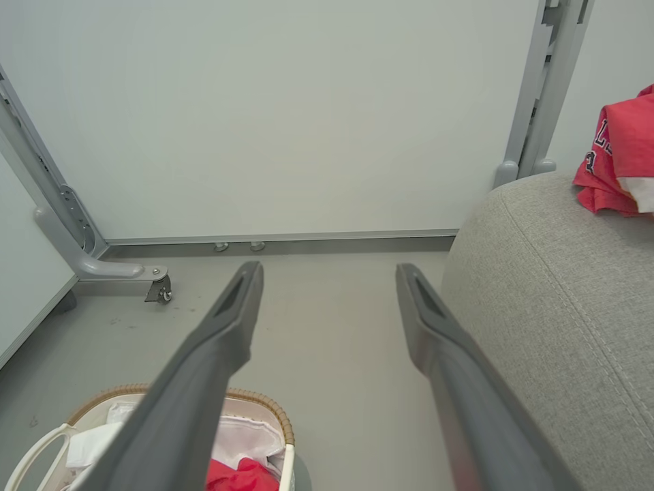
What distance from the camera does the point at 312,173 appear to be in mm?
686

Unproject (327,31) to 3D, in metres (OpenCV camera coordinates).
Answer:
(0.001, -0.346, 0.534)

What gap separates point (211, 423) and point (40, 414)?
2.422 feet

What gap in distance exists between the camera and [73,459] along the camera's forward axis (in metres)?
0.37

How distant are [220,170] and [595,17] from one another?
0.69m

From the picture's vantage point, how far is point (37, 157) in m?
0.65

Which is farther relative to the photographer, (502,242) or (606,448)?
(502,242)

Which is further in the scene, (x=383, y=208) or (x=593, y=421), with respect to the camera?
(x=383, y=208)

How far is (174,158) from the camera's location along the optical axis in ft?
2.25

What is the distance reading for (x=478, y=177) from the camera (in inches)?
26.31

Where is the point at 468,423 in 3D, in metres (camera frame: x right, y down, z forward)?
(0.026, 0.033, 0.062)

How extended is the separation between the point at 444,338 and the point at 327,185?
640 millimetres

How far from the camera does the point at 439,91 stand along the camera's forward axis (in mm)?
578

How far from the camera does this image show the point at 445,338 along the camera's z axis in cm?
8.0

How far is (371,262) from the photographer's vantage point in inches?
31.32

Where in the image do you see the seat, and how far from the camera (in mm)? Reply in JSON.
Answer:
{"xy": [597, 326], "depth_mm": 237}

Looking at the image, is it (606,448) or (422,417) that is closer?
(606,448)

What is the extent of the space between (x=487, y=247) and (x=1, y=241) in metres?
0.78
